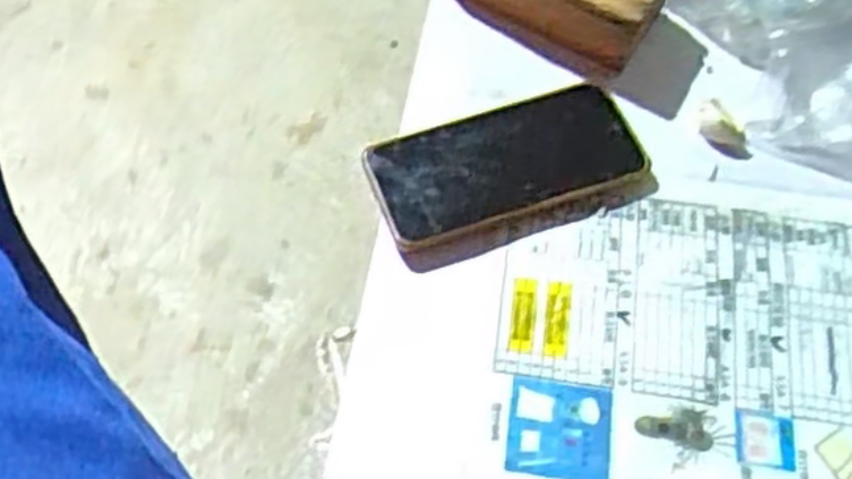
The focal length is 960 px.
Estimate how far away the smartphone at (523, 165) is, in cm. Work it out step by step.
Edges: (379, 203), (628, 125)
Physical span across the line of sight ≈ 15.8 cm
Span in pixels = √((628 − 379)² + (203 − 125)²) = 261 px
Distance from the camera = focal length × physical span ÷ span in pixels = 960 × 15.8 ÷ 261 = 58.1 cm
